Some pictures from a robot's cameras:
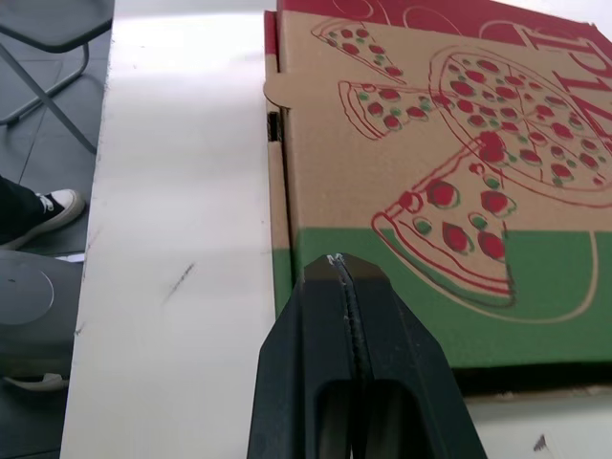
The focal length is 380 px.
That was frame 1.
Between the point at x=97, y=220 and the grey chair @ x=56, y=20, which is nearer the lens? point at x=97, y=220
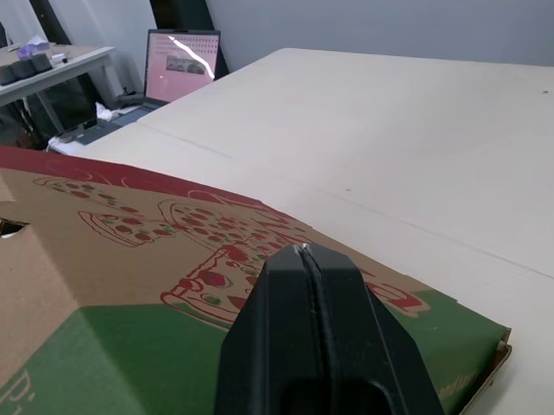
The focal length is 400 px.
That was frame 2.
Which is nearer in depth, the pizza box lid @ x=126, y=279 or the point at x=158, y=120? pizza box lid @ x=126, y=279
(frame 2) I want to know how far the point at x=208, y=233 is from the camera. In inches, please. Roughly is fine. 7
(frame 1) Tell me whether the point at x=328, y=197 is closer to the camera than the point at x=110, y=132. yep
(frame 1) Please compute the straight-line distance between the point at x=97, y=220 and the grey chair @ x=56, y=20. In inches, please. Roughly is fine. 36
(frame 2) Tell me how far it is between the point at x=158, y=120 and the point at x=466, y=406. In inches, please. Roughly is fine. 26
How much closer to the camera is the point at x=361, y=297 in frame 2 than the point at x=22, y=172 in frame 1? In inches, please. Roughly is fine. 40
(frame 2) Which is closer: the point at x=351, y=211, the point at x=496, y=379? point at x=496, y=379
